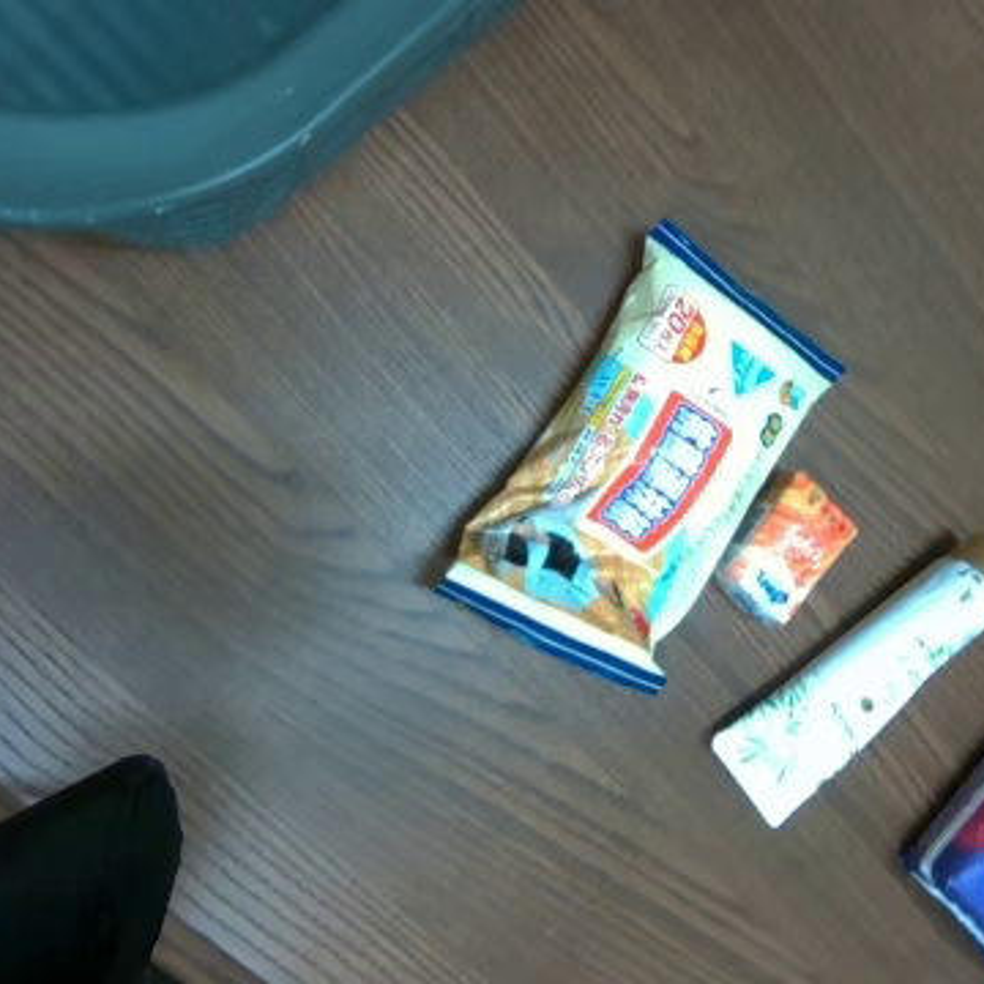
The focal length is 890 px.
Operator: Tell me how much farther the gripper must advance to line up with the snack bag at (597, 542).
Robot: 33.4 centimetres
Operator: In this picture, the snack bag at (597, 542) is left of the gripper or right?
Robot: left
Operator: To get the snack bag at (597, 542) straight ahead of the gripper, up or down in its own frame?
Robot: down
